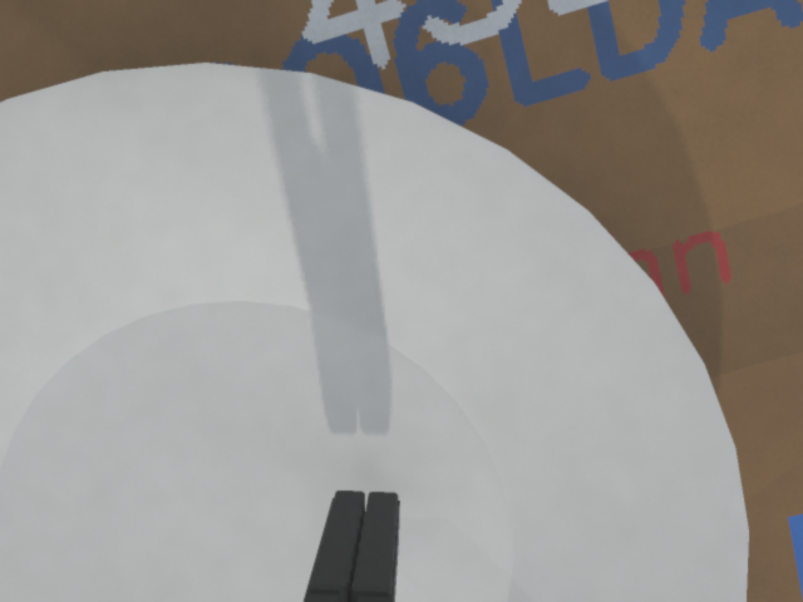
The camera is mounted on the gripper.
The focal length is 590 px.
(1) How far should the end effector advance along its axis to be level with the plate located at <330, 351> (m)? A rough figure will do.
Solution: around 0.01 m
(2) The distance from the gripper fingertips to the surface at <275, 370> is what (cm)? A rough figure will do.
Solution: around 4 cm
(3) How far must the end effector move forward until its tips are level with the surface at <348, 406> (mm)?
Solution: around 9 mm
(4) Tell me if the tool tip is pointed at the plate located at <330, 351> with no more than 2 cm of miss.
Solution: no
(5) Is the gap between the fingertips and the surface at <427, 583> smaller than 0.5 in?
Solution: no
